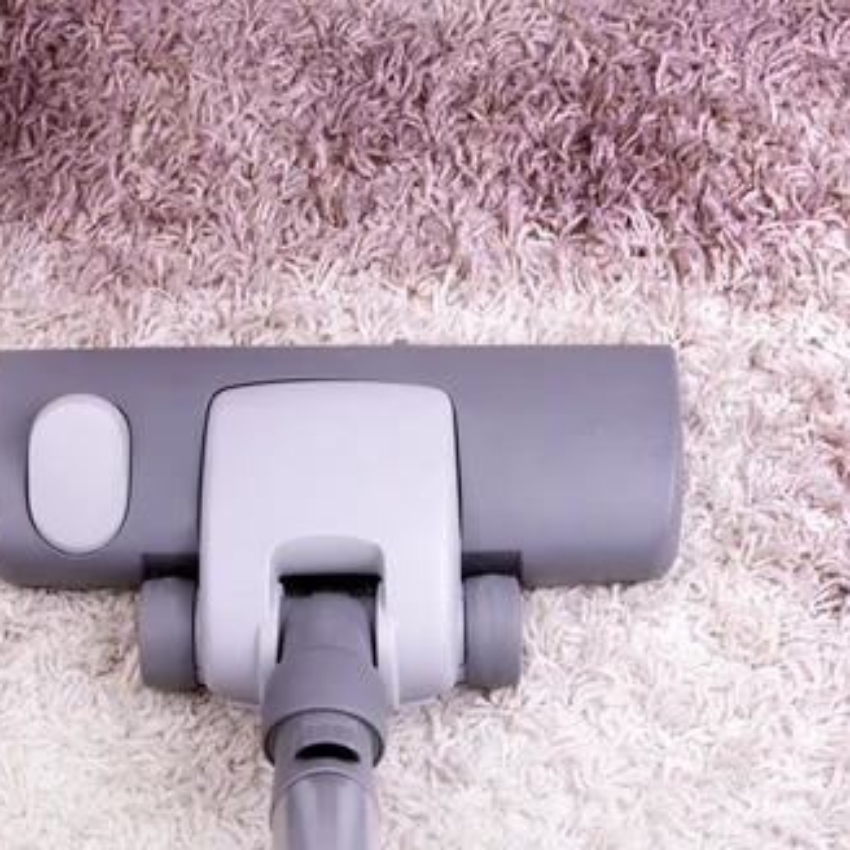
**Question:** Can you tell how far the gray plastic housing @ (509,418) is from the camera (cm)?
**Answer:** 96.7 cm.

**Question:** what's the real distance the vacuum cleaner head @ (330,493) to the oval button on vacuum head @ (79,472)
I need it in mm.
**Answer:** 98 mm.

